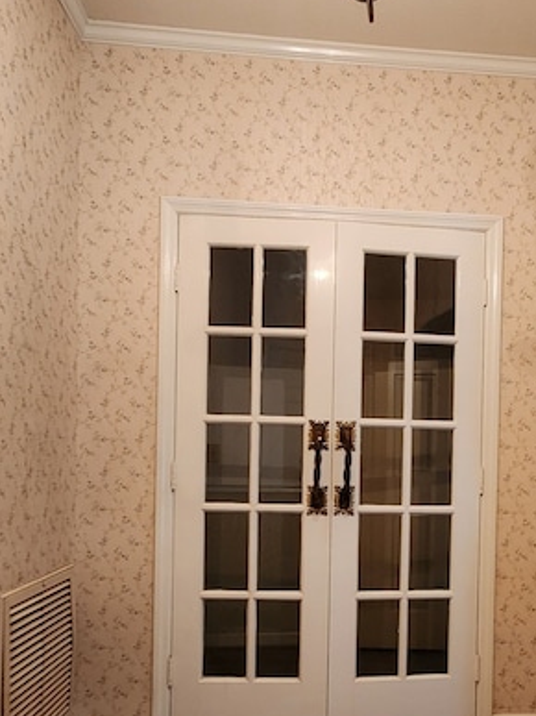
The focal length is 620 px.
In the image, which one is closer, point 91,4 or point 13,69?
point 13,69

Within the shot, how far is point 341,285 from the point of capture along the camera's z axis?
2679mm

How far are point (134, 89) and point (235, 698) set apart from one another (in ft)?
8.37

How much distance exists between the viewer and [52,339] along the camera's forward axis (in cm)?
251

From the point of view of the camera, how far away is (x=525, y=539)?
2432 millimetres

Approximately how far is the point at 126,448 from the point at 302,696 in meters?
1.27

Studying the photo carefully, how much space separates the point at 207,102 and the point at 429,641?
246 cm

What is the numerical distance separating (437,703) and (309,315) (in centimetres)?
175

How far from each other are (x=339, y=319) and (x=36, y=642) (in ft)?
5.50

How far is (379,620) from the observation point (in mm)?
2458

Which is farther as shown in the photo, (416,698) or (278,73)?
(278,73)

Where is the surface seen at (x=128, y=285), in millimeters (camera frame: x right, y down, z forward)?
(-531, -253, 2750)

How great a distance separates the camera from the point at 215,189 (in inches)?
110

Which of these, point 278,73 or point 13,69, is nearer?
point 13,69

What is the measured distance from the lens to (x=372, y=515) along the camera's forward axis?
99.5 inches

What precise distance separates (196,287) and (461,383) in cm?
119

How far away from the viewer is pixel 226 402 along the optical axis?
268cm

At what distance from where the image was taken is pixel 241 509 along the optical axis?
8.47ft

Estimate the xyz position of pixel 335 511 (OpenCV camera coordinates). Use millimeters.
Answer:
(300, 665, 2521)

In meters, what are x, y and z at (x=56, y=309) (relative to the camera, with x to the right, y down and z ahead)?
(-0.76, -0.14, 2.55)

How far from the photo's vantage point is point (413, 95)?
281 centimetres
